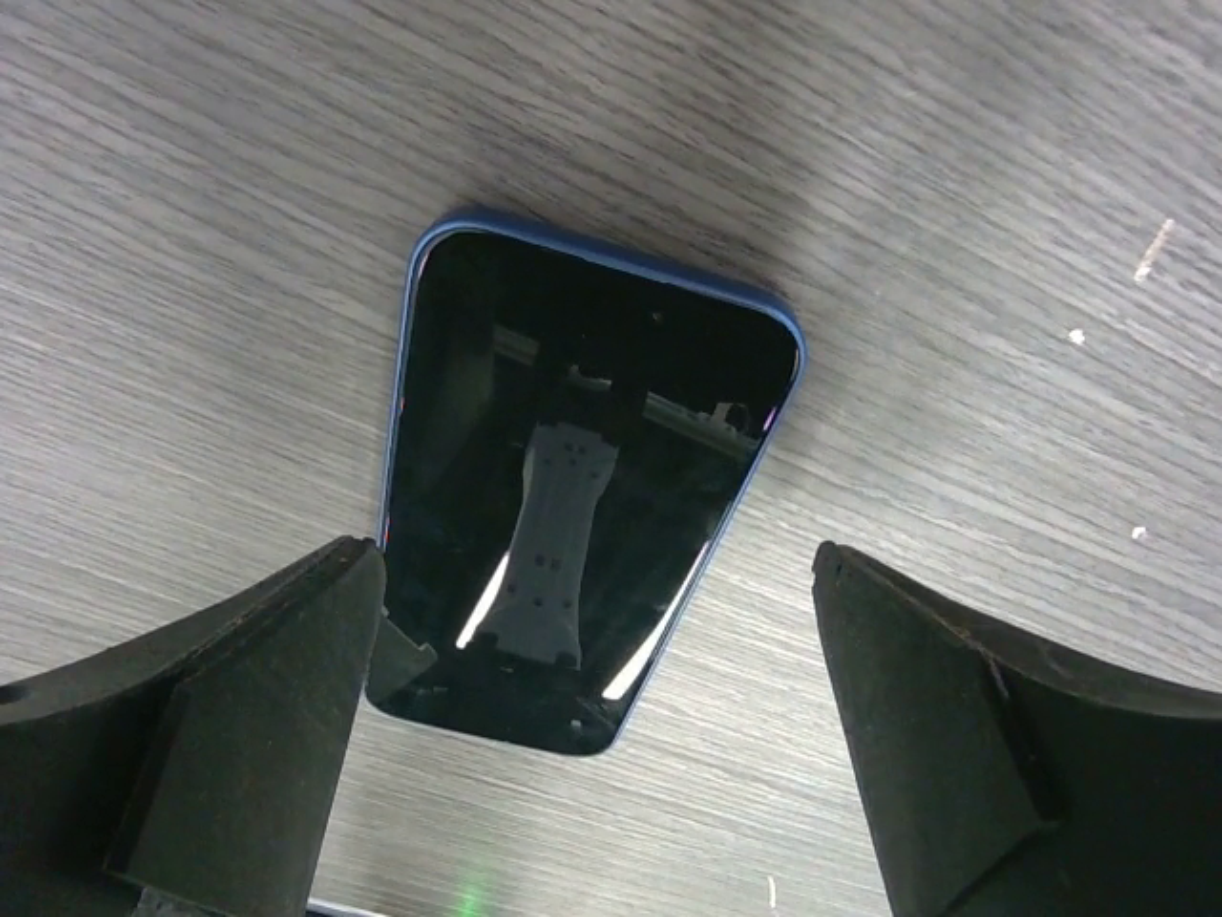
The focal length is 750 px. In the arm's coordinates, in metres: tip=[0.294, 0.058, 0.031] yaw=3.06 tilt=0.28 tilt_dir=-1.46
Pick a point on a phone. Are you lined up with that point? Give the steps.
Phone: pixel (592, 396)
Where the gripper would land: (600, 504)
Offset right in the picture: about -0.001 m
Offset up in the picture: about 0.027 m
Picture right, in the arm's axes = (cos(yaw), sin(yaw)) = (cos(3.06), sin(3.06)) = (-0.997, 0.082)
Picture up, in the arm's axes = (-sin(yaw), cos(yaw)) = (-0.082, -0.997)
Move = offset right * picture right + offset up * picture up = -0.001 * (-0.997, 0.082) + 0.027 * (-0.082, -0.997) = (-0.001, -0.027) m
Goal = tip + move = (0.294, 0.058) + (-0.001, -0.027) = (0.293, 0.031) m
Length of the move = sqrt((-0.001)^2 + (-0.027)^2) = 0.027 m
Lined up (within 0.02 m)? 0.027 >= 0.02, so no
